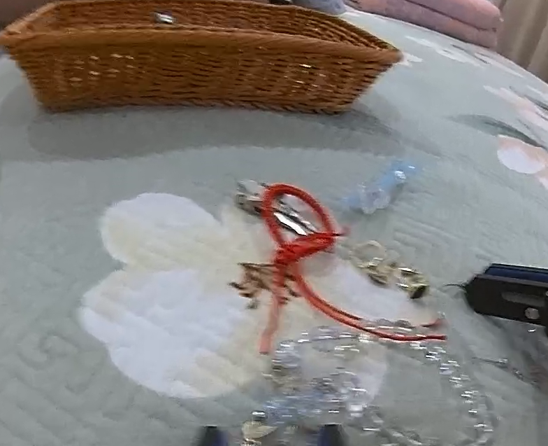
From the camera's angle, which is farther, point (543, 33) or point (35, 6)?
point (543, 33)

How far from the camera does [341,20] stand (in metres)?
0.382

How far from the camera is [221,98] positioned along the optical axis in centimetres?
30.1

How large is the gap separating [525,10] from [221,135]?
228.5 cm

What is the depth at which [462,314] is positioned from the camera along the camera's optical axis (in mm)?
177

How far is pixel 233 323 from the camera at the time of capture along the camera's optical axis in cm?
14.9

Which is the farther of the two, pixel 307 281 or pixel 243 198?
pixel 243 198

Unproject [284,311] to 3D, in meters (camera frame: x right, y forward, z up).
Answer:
(0.004, 0.158, -0.033)

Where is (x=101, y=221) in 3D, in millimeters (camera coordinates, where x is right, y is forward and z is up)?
(-76, 183, 3)

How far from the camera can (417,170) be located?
28.4cm

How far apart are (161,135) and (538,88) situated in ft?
3.681

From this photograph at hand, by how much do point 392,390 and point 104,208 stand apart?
14.7 cm

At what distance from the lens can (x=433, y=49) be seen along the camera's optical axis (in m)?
0.877

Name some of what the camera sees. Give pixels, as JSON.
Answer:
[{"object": "clear bead bracelet", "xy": [395, 409]}]

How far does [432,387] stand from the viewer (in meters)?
0.141

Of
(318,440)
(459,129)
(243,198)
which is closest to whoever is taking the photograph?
(318,440)

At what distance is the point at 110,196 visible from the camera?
0.199 metres

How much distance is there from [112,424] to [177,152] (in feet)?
0.543
